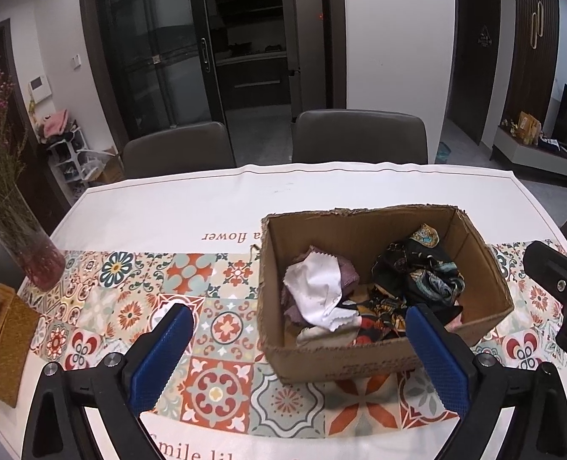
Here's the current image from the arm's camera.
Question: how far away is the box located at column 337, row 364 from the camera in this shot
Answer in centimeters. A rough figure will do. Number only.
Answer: 20

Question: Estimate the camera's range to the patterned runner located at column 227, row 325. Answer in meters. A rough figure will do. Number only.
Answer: 0.36

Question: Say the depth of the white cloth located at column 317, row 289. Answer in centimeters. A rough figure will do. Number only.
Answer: 29

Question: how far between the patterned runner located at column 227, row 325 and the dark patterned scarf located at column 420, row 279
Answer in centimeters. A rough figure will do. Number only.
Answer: 27

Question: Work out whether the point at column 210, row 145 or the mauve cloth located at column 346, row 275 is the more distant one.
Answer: point at column 210, row 145

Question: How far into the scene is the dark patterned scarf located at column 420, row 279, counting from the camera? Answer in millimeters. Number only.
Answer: 245

